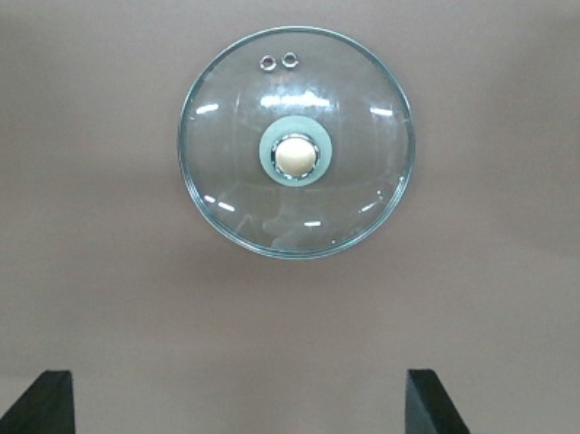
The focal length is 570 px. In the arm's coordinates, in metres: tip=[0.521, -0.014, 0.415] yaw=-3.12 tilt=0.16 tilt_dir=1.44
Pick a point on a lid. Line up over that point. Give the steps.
Lid: pixel (296, 134)
Spot straight below the gripper: (275, 135)
Error right in the image ≈ 0.019 m
Error up in the image ≈ 0.003 m
Image right, in the arm's axes = (cos(yaw), sin(yaw)) = (cos(-3.12), sin(-3.12)) = (-1.000, -0.022)
Image up, in the arm's axes = (-sin(yaw), cos(yaw)) = (0.022, -1.000)
Move = error right · image right + error up · image up = 0.019 · (-1.000, -0.022) + 0.003 · (0.022, -1.000) = (-0.019, -0.003) m
New position = tip + move = (0.521, -0.014) + (-0.019, -0.003) = (0.502, -0.017) m
Distance to move = √((-0.019)² + (-0.003)²) = 0.019 m
Lined up before moving (within 0.02 m)? 0.019 < 0.02, so yes
